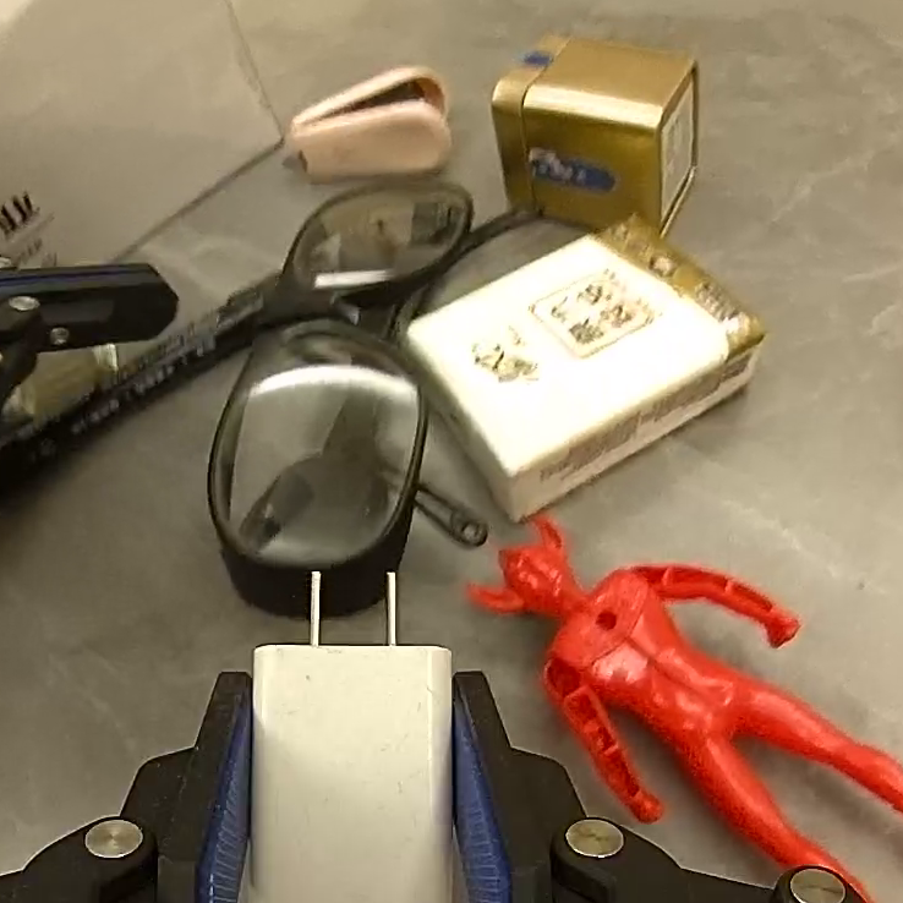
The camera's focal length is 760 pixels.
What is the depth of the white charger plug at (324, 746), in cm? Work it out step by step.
Physical span ≈ 2.8 cm
Edges: (253, 746), (450, 746)
Span in pixels = 450 - 253 = 197 px
Depth = focal length * physical span / span in pixels = 760 * 2.8 / 197 = 10.8 cm
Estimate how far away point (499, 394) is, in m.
0.164
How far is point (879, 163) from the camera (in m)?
0.203
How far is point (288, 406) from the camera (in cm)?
16.1
